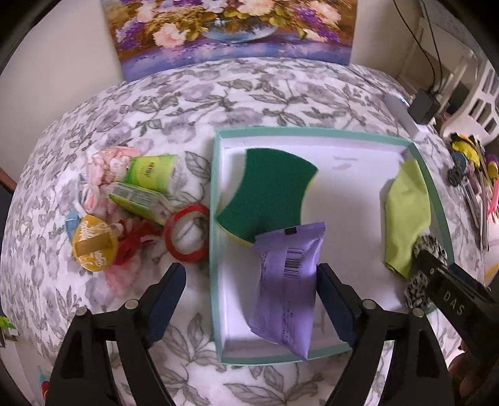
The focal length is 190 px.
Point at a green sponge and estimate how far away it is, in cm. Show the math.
Position in the image: (271, 190)
Opposite edges: (240, 183), (300, 212)
Size in the image = √((300 - 240)² + (212 - 183)²) = 67 px
Actual size ≈ 6.0 cm
Distance = focal length · actual size / size in the image = 190 · 6.0 / 67 = 17.0 cm
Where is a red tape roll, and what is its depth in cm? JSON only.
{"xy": [187, 234], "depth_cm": 19.0}
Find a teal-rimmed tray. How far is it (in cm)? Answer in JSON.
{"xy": [215, 250], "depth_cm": 16.0}
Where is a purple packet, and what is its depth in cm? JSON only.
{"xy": [287, 287], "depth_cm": 10.9}
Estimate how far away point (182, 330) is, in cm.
15.3
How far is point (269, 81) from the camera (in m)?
0.29
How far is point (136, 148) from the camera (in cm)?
24.0
